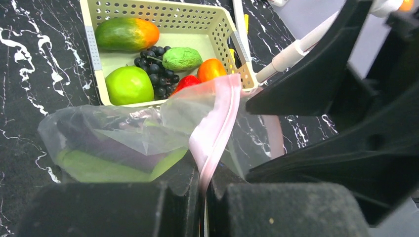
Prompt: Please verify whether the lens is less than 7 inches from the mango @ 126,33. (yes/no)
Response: No

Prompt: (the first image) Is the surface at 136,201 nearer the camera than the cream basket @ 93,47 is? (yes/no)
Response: Yes

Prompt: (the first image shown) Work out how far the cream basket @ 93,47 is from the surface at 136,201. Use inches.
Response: 13.8 inches

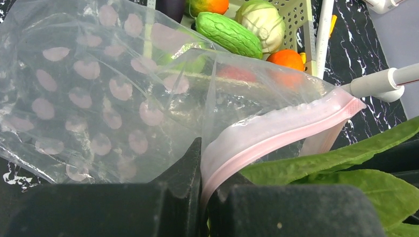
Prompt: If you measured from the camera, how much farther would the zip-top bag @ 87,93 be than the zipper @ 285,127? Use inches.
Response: 8.5 inches

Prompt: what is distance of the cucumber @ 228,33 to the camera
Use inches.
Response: 13.6 inches

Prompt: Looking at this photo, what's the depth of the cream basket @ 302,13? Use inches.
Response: 17.3 inches

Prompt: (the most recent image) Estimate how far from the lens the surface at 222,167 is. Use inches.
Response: 3.7 inches

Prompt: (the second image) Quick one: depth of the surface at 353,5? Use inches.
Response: 24.4 inches

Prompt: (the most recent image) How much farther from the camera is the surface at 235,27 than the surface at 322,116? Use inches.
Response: 9.3 inches

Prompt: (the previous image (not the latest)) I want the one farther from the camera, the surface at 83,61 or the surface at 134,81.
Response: The surface at 83,61

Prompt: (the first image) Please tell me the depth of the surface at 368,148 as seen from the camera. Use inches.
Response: 4.0 inches

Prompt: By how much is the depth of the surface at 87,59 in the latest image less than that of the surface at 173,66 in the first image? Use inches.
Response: 2.7 inches

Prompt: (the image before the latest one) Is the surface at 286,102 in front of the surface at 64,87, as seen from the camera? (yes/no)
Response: Yes

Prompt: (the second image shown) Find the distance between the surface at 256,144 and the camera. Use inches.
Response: 3.8 inches

